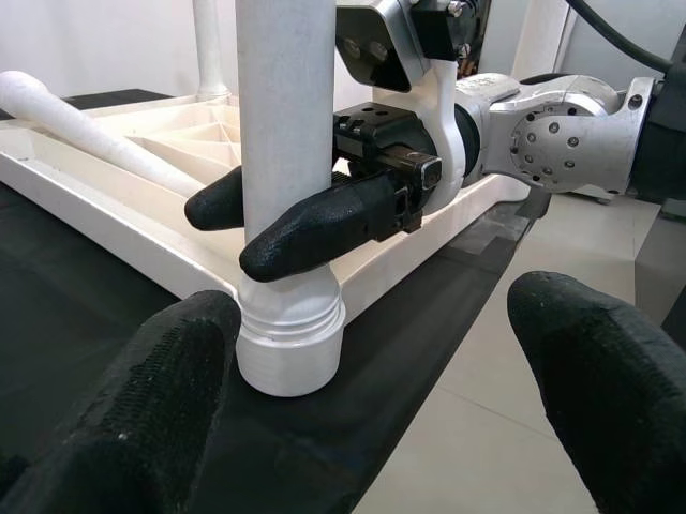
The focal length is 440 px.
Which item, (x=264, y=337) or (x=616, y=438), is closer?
(x=616, y=438)

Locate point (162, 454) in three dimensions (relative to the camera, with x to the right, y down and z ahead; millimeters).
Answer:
(-26, 28, 61)

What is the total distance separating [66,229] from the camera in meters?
0.35

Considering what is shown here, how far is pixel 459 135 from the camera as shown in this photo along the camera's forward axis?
20.4 cm

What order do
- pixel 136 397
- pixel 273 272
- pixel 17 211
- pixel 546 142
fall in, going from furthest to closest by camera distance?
pixel 17 211 > pixel 546 142 > pixel 273 272 > pixel 136 397

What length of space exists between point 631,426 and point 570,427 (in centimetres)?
1.5

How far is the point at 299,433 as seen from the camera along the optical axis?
8.16 inches

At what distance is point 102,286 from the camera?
0.966 feet

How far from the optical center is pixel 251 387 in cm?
23.1

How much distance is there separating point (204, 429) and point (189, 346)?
0.049 feet

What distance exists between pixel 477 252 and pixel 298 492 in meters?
0.26

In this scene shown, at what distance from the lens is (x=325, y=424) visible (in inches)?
8.35

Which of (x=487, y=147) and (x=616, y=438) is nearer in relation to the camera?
(x=616, y=438)

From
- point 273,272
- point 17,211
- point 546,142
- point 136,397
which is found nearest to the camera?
point 136,397

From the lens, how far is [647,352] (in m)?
0.06

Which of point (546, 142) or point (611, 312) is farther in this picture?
point (546, 142)

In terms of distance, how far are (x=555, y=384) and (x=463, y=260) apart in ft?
0.95

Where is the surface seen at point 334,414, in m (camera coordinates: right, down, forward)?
(-0.005, 0.079, 0.217)

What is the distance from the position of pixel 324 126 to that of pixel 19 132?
0.38 m

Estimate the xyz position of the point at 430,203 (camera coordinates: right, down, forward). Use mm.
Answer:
(41, -25, 213)

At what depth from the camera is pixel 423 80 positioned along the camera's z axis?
190mm

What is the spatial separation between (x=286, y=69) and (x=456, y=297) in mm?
213

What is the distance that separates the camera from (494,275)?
344mm
